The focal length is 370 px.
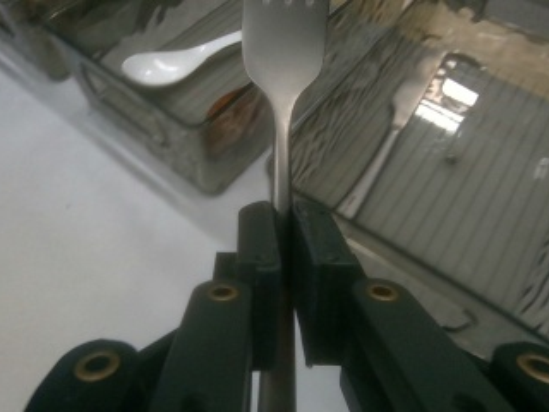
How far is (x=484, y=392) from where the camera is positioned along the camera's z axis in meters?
0.05

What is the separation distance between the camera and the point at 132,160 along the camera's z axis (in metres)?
0.28

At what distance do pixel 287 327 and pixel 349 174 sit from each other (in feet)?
0.65

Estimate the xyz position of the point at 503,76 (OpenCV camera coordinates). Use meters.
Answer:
(0.193, -0.110, 0.327)

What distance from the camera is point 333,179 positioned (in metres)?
0.27

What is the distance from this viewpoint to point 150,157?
0.28 metres

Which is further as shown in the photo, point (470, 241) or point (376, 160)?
point (376, 160)

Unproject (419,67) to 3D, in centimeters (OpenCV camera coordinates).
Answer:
(12.4, -11.9, 32.8)

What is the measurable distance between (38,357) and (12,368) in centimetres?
1.5

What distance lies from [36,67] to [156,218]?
203mm

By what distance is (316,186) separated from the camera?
26.7 cm

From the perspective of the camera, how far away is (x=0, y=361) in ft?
0.68

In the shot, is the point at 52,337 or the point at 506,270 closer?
the point at 52,337

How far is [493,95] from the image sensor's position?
1.042ft

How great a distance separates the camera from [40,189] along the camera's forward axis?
26.4 cm

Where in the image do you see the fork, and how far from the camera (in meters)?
(282,52), 0.089 meters

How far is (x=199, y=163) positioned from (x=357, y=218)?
111mm
